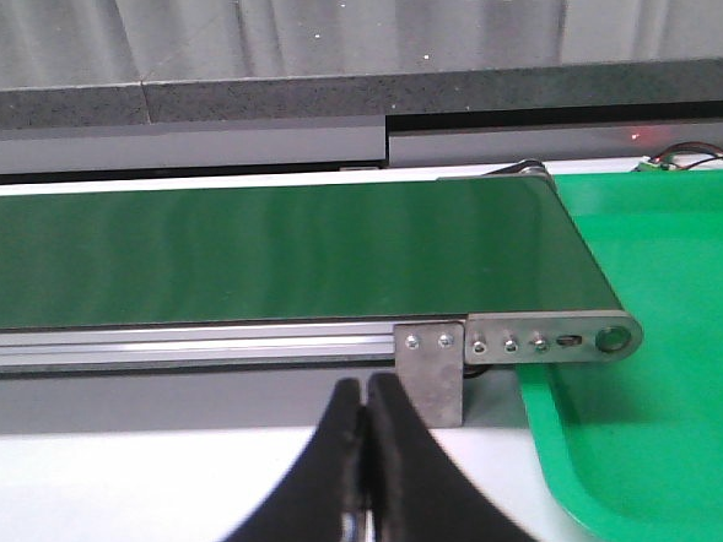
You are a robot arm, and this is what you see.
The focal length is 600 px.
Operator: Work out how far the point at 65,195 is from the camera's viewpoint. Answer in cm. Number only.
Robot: 41.7
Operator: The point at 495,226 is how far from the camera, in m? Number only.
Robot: 0.355
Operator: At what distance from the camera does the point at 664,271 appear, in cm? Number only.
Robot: 42.3
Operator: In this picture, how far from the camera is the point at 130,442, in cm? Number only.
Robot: 32.3
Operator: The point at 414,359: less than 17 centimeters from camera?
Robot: no
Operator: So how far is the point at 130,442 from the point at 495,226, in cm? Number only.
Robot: 23.4
